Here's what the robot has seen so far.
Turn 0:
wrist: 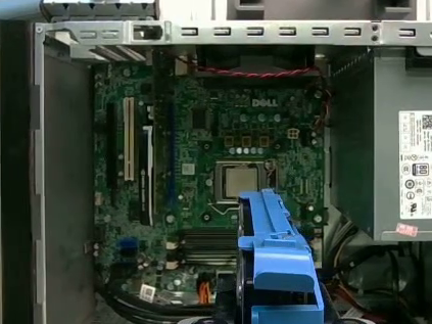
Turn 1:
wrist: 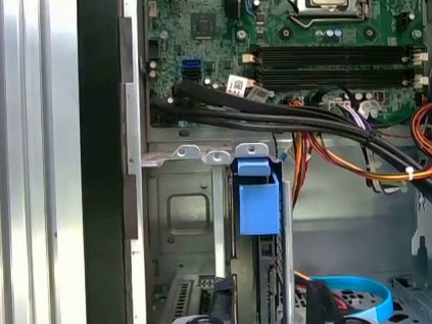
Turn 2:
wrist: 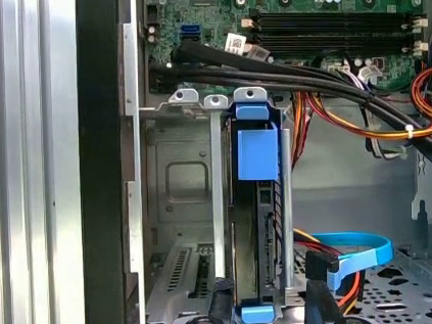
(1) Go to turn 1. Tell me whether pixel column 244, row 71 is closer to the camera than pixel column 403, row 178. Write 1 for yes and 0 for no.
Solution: 0
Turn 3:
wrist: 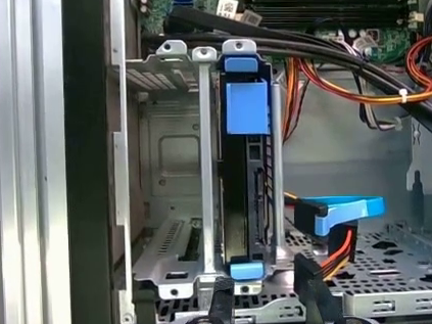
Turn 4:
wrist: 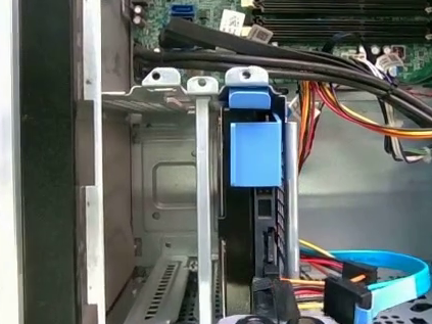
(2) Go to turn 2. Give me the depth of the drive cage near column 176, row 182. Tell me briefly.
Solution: 36.6cm.
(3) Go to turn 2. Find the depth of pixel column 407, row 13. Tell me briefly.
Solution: Its depth is about 32.9cm.
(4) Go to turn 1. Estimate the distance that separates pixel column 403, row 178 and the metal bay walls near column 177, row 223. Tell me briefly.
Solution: The distance is about 19.5cm.
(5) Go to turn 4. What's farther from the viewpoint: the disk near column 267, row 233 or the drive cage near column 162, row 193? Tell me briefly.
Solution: The drive cage lies farther out.
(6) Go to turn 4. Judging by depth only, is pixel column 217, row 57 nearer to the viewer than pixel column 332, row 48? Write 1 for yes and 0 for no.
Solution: 1
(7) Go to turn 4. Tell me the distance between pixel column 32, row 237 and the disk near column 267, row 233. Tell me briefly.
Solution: I'd say 8.9cm.
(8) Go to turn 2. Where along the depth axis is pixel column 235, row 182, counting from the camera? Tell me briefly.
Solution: Approximately 21.3cm.
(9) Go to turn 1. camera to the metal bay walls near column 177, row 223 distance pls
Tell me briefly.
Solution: Estimated at 36.8cm.
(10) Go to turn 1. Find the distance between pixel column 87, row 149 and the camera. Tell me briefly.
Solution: Pixel column 87, row 149 sits about 19.4cm away.
